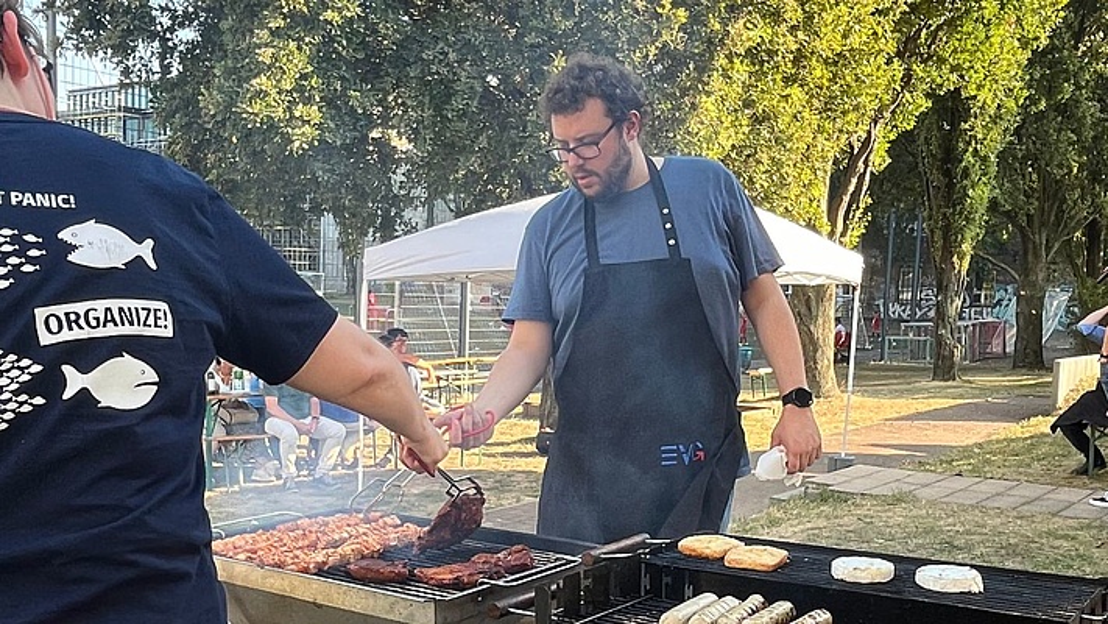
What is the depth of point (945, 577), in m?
2.11
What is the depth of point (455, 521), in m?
2.83
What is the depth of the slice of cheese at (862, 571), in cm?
218.0
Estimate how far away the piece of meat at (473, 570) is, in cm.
250.6
